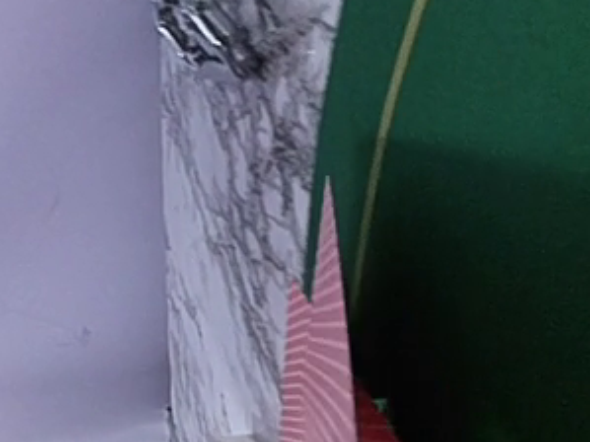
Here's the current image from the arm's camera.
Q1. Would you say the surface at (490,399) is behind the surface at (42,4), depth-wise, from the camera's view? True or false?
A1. false

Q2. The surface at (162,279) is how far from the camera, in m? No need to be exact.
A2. about 0.66 m

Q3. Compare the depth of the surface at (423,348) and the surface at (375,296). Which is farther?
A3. the surface at (375,296)

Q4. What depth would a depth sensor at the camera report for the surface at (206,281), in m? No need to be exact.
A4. about 0.38 m

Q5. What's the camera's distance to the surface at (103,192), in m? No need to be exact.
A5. about 0.61 m

